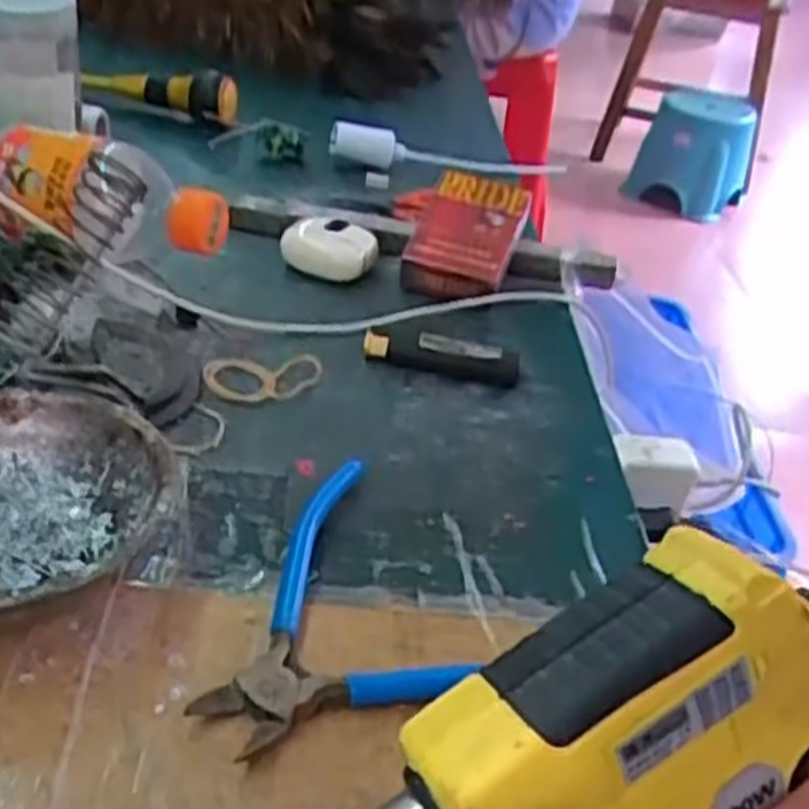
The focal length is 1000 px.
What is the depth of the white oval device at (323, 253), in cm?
58.1
